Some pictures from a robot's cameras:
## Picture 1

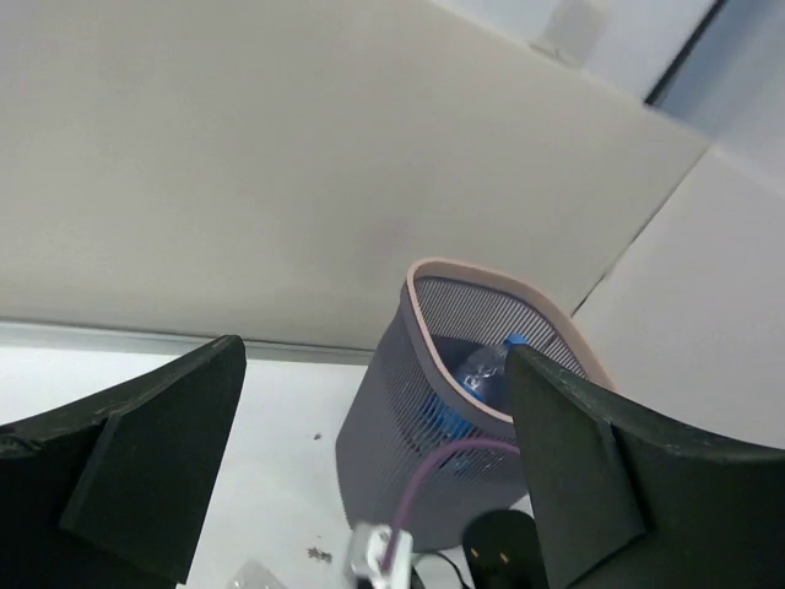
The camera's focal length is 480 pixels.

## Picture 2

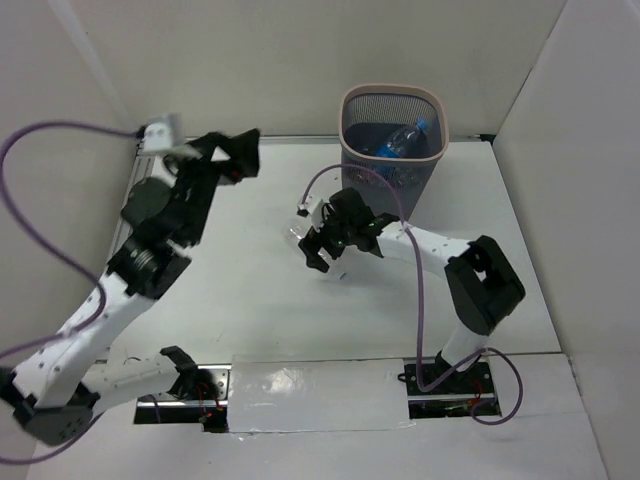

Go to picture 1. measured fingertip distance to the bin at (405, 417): 362 millimeters
